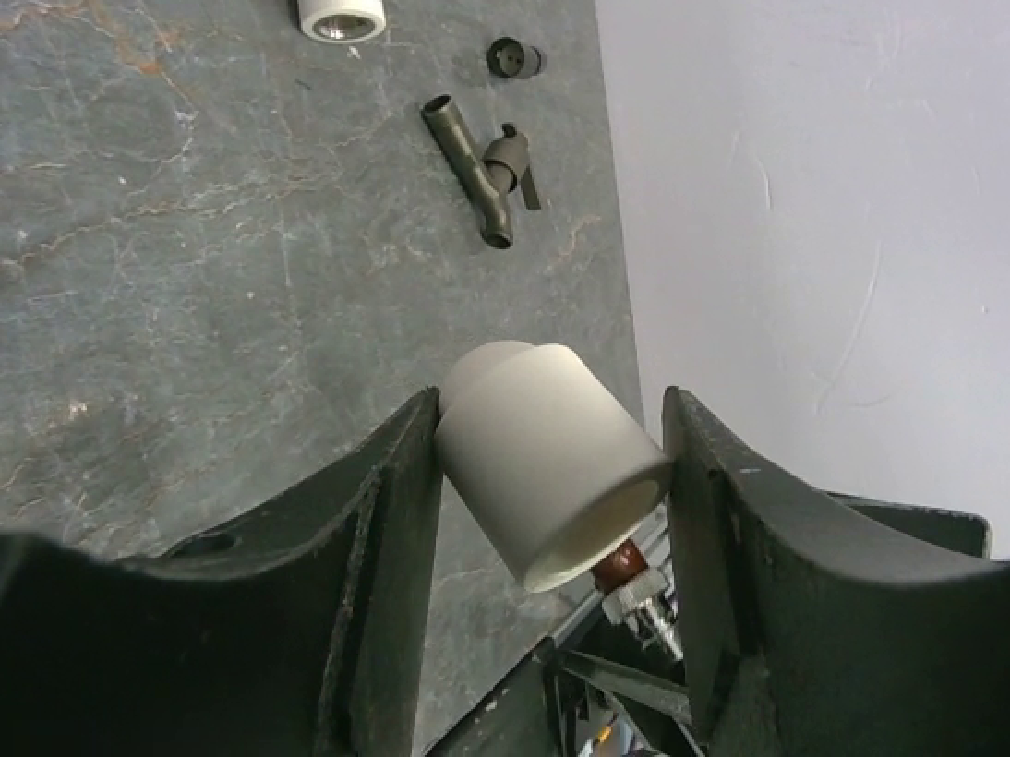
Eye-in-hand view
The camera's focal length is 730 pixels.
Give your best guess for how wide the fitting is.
45 mm
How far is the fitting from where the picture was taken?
122 mm
